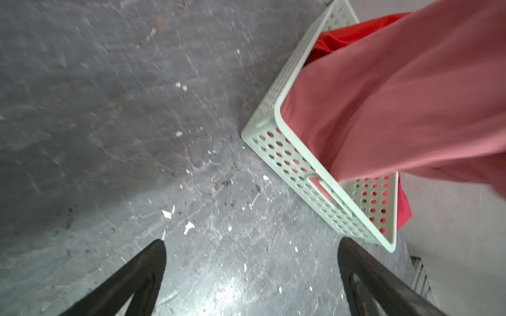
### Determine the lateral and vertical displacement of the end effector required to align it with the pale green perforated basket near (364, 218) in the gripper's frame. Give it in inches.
Right by 5.3 in, down by 3.0 in.

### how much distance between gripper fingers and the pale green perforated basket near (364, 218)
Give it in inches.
About 7.1 in.

